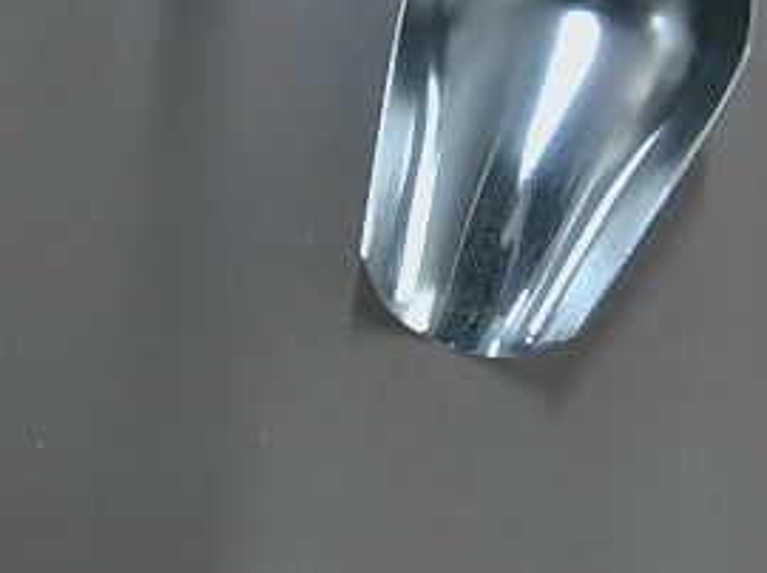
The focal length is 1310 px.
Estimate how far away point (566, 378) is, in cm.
39.8
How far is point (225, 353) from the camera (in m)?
0.404
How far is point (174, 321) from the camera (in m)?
0.407
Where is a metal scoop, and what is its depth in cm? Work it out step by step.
Pixel: (561, 95)
Edges: (402, 0), (742, 68)
Apparent span = sqrt((742 - 402)^2 + (68 - 0)^2) = 347 px
Actual span ≈ 9.7 cm
Depth = focal length * actual span / apparent span = 1310 * 9.7 / 347 = 36.6 cm
